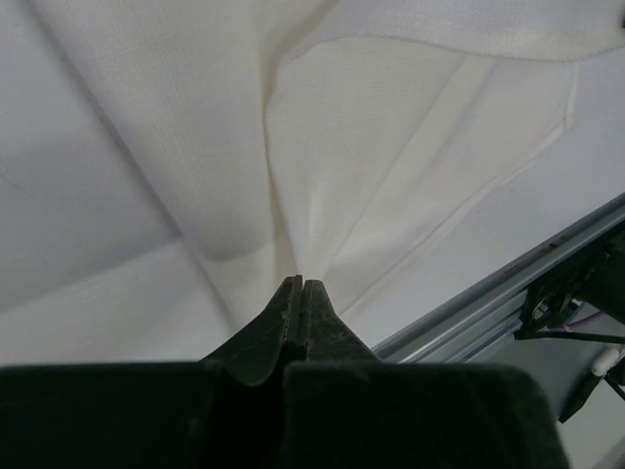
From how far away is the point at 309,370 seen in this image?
3.3 cm

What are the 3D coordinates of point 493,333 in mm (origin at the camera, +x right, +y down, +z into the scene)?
(176, 97, 401)

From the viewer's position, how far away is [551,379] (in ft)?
2.012

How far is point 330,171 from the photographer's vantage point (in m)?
0.182

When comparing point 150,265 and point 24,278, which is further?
point 150,265

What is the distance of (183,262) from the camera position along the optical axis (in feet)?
0.556

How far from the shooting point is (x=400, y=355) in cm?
32.0

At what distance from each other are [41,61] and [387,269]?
0.191 m

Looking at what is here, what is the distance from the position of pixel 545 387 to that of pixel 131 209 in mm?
671

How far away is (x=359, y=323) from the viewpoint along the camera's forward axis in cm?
26.3

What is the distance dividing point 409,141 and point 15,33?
153mm

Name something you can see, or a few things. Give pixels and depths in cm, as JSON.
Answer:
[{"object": "fabric", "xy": [296, 138], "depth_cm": 16.4}]

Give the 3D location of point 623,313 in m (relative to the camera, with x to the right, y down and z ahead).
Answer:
(0.300, 0.076, 0.393)

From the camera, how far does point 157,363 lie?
0.113 feet

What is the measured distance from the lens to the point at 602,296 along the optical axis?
411mm

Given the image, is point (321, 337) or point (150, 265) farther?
point (150, 265)

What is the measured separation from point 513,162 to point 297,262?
162mm

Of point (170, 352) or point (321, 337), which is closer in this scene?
point (321, 337)
